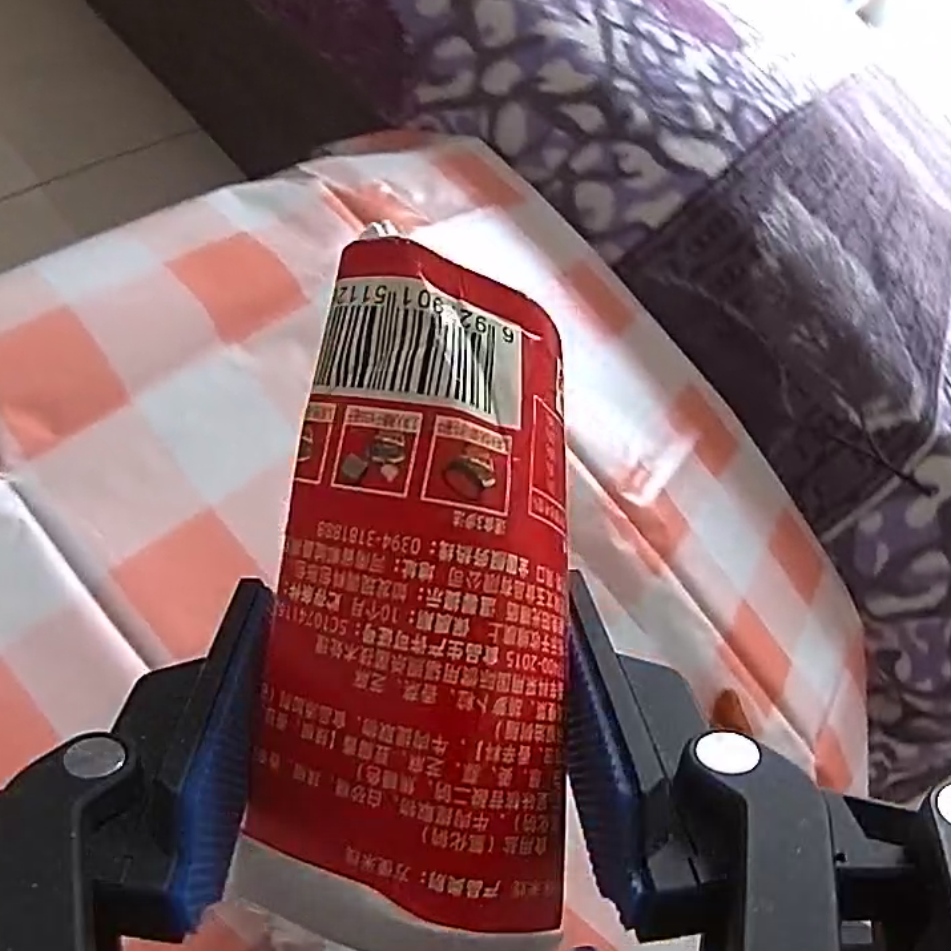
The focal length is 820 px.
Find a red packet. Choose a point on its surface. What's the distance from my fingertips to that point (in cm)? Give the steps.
Where the fingertips would meet: pixel (409, 615), depth ≈ 13.1 cm
Red packet: pixel (408, 808), depth ≈ 8.7 cm
Forward = object depth − fingertip depth = 8.7 − 13.1 = -4.4 cm
Right of the fingertips ≈ 0.0 cm
Down from the fingertips ≈ 1.3 cm
Distance = √(forward² + right² + down²) = √((-4.4)² + 0.0² + 1.3²) = 4.6 cm
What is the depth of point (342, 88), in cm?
65.0
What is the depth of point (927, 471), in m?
0.53
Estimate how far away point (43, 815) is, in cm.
6.5
